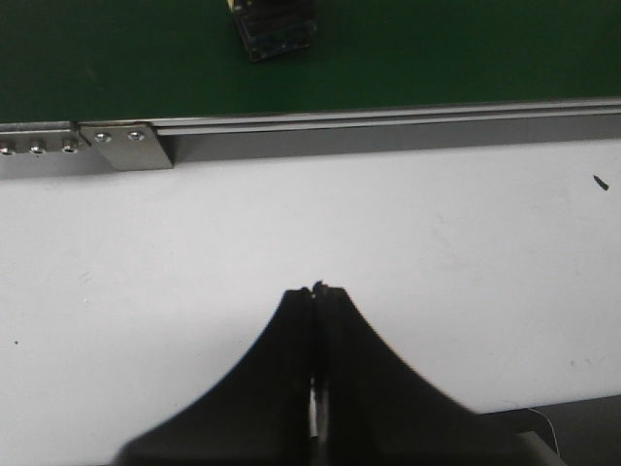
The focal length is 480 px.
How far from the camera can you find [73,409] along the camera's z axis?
26.8 centimetres

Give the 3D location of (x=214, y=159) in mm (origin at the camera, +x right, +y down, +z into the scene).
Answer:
(-62, -35, 308)

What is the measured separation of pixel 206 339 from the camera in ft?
0.932

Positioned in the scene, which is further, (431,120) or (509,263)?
(509,263)

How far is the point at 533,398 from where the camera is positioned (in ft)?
0.980

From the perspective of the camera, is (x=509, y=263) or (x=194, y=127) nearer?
(x=194, y=127)

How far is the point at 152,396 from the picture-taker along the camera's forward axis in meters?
0.274

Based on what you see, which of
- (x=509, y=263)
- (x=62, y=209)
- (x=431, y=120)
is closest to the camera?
(x=431, y=120)

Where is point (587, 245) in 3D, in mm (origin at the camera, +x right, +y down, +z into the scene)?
(186, 21, 325)

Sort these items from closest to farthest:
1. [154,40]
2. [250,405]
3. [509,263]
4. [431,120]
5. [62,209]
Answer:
[250,405], [154,40], [431,120], [62,209], [509,263]

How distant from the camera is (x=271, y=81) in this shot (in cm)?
24.6

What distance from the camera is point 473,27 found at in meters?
0.265

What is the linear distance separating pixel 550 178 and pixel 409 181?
3.91 inches

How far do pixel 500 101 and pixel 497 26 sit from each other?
0.145 feet

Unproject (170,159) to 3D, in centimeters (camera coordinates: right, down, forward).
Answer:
(-8.5, -3.2, 28.9)

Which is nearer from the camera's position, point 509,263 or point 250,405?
point 250,405

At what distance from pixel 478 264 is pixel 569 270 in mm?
62

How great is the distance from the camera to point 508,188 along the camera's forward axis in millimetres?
327

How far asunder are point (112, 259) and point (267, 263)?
92 millimetres

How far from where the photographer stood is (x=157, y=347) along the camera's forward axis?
0.280 meters

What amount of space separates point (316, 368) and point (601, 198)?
0.309 metres

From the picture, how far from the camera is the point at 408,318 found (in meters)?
0.300

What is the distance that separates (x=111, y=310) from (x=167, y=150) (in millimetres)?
99
